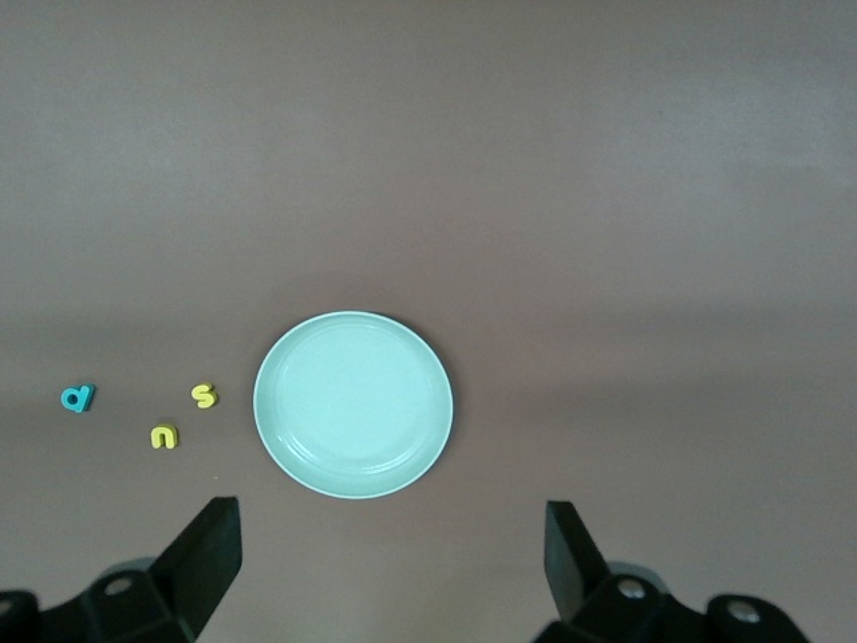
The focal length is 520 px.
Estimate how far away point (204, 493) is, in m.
0.563
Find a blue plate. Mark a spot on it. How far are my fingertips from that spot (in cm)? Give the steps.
Where the fingertips would meet: pixel (397, 512), depth ≈ 16.4 cm
Blue plate: pixel (352, 395), depth ≈ 53.4 cm
Ahead = object depth - fingertip depth = 53.4 - 16.4 = 37.0 cm
Right of the fingertips ≈ -7.0 cm
Down from the fingertips ≈ 1.5 cm
Straight-line distance = √(ahead² + right² + down²) = √(37.0² + (-7.0)² + 1.5²) = 37.7 cm
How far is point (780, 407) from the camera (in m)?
0.541
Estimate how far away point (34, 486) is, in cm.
56.1
